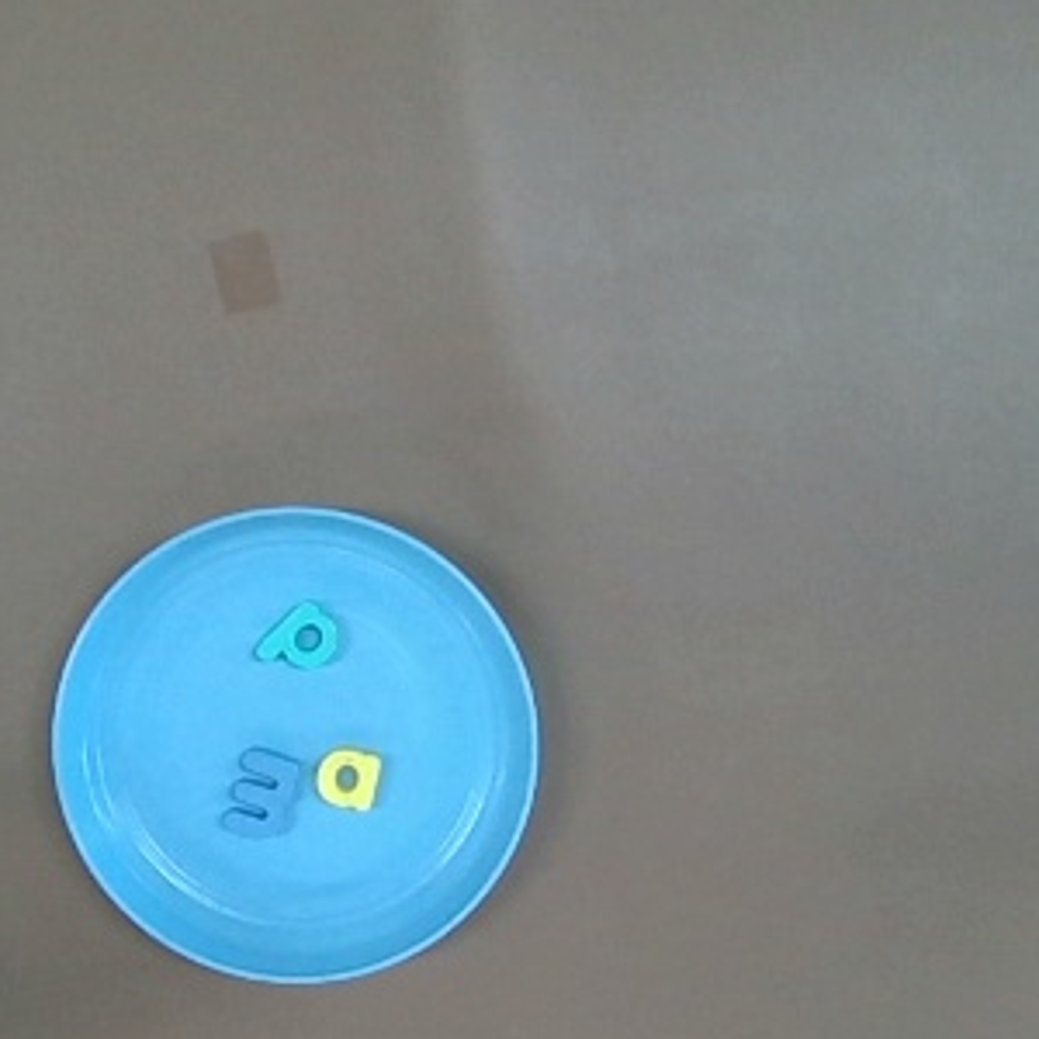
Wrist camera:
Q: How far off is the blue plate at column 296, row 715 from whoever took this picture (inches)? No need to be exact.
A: 22
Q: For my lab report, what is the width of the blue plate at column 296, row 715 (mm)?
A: 198
